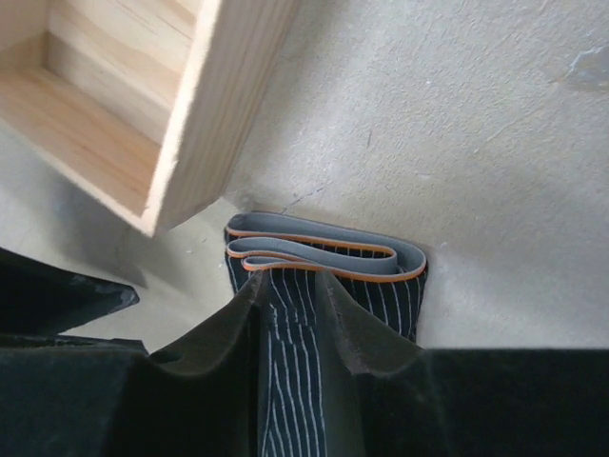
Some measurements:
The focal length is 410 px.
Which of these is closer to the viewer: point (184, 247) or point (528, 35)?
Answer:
It's point (528, 35).
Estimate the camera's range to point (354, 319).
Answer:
Roughly 96 mm from the viewpoint.
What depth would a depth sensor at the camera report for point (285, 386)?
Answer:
The camera is 205 mm from point (285, 386).
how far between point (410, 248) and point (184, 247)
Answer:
Close to 119 mm.
